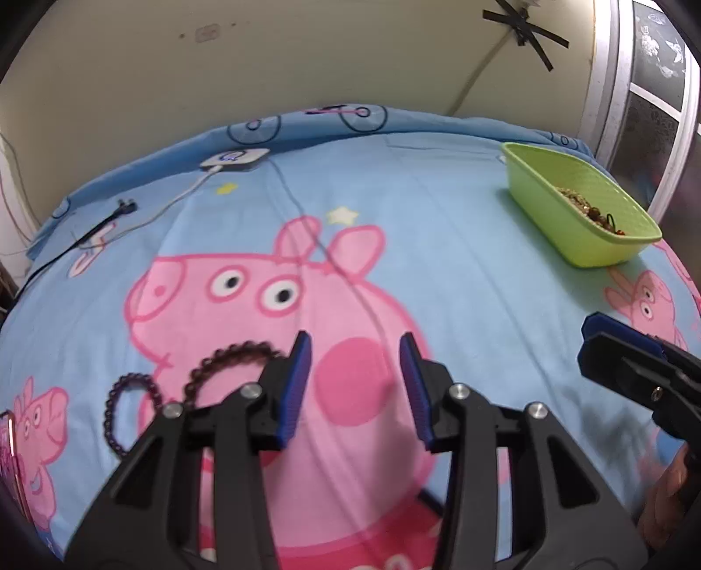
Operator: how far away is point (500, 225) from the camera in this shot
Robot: About 218 mm.
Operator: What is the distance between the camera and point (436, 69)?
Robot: It's about 314 mm away.
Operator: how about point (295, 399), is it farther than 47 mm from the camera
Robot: yes
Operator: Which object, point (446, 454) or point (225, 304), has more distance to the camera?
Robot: Point (225, 304) sits farther back.
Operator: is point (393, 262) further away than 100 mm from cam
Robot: yes
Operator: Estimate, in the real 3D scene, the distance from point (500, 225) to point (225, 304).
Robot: Straight line: 235 mm.
